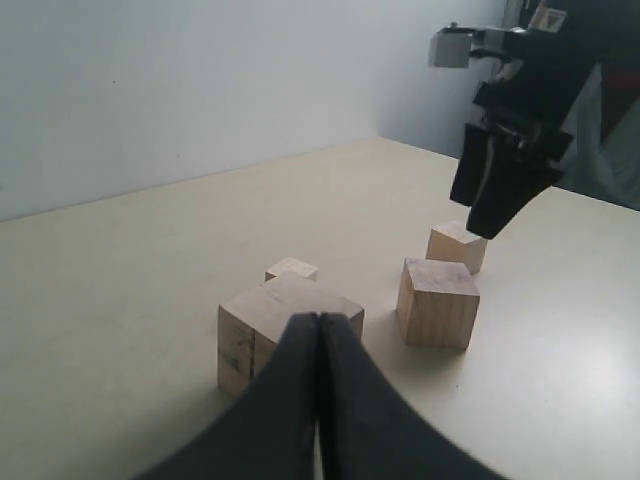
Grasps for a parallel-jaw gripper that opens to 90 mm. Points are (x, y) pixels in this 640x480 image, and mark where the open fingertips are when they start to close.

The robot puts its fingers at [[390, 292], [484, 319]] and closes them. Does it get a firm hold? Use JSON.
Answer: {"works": true}

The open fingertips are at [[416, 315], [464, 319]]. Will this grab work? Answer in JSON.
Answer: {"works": false, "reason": "too_narrow"}

